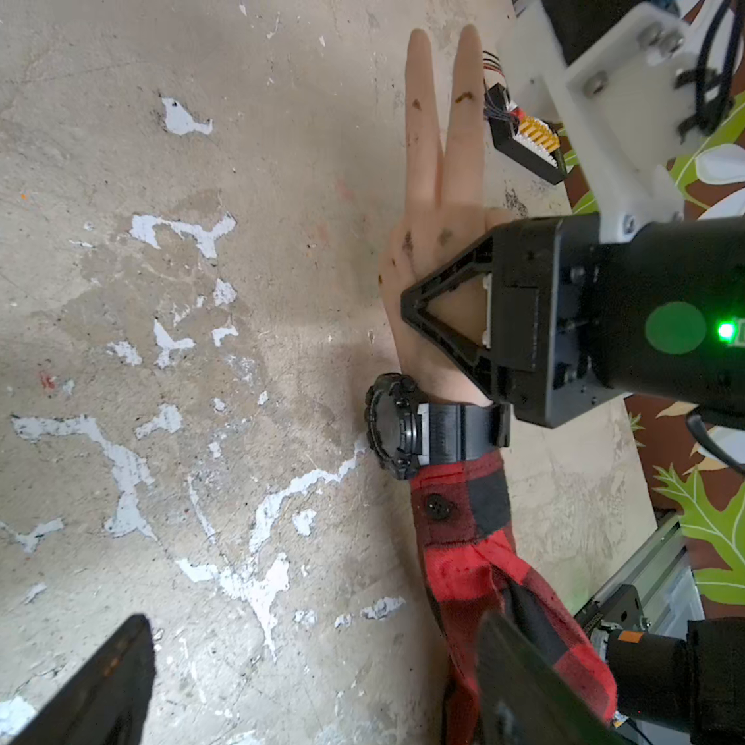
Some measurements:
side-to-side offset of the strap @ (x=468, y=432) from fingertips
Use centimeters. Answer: 8 centimeters right
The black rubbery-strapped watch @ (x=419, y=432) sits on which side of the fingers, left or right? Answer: right
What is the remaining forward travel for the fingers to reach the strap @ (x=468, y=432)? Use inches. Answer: 5 inches
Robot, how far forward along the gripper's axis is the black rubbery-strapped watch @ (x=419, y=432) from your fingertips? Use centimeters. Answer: 14 centimeters
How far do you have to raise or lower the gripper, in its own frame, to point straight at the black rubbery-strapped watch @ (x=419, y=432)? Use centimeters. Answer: 4 centimeters down
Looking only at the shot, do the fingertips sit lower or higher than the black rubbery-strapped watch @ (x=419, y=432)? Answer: lower
